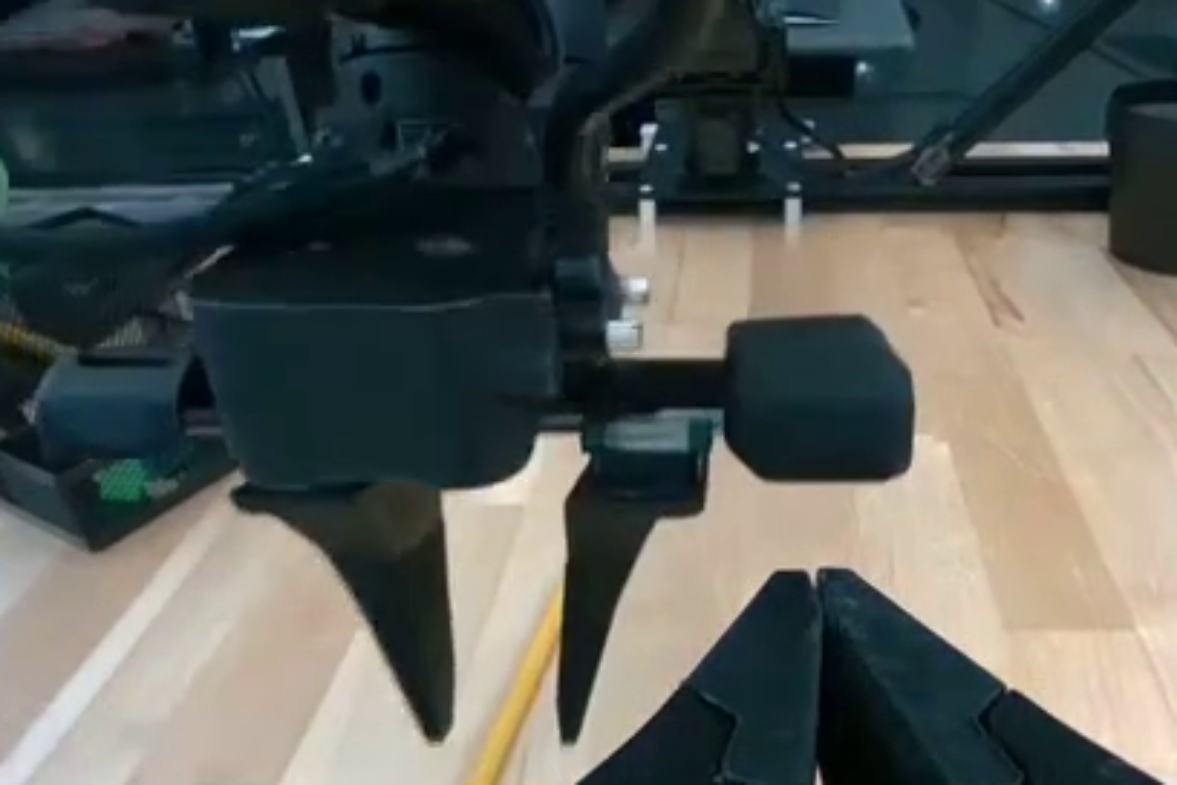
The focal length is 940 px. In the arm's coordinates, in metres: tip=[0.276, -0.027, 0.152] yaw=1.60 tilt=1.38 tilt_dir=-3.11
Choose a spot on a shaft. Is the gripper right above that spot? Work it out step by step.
Shaft: pixel (514, 694)
Spot straight below the gripper: below the image
Gap right in the image ≈ -0.075 m
Gap up in the image ≈ 0.143 m
Image right, in the arm's axes = (cos(yaw), sin(yaw)) = (cos(1.60), sin(1.60)) = (-0.029, 1.000)
Image up, in the arm's axes = (-sin(yaw), cos(yaw)) = (-1.000, -0.029)
Move = gap right × image right + gap up × image up = -0.075 × (-0.029, 1.000) + 0.143 × (-1.000, -0.029) = (-0.141, -0.079) m
Goal = tip + move = (0.276, -0.027) + (-0.141, -0.079) = (0.135, -0.106) m
Length of the move = √((-0.141)² + (-0.079)²) = 0.162 m
Lined up (within 0.02 m)? 0.162 ≥ 0.02, so no
